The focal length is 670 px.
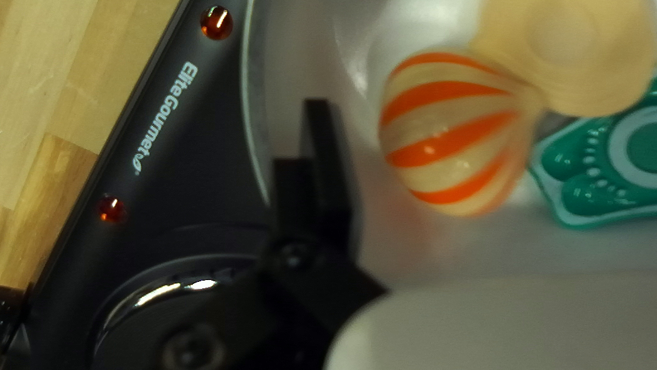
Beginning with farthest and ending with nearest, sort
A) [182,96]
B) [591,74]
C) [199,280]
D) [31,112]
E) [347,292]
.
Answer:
[31,112], [199,280], [182,96], [591,74], [347,292]

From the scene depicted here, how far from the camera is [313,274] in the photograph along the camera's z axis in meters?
0.101

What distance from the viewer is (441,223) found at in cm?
22.1

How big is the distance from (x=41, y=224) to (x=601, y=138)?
10.82 inches

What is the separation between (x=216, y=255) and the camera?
28.9 cm

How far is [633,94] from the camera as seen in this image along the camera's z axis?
7.84 inches

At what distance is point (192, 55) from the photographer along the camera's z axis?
244mm

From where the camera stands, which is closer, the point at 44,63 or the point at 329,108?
the point at 329,108

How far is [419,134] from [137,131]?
0.394 ft

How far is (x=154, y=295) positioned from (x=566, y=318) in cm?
23.7

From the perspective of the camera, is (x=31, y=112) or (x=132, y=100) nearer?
(x=132, y=100)

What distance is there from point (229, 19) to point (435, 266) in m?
0.111

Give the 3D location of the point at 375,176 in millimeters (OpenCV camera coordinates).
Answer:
(14, -3, 213)

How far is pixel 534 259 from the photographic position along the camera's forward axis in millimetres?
227

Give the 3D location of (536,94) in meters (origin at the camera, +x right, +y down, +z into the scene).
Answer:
(0.060, -0.027, 0.204)

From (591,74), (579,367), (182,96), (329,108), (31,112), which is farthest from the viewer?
(31,112)

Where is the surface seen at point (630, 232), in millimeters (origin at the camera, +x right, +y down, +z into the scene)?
(97, 15, 232)

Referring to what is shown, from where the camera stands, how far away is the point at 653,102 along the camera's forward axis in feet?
0.704

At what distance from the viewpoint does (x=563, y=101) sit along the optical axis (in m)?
0.202

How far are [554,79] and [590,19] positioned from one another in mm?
19

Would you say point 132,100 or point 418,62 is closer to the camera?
point 418,62

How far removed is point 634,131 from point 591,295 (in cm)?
15.4

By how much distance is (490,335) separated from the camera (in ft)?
0.246
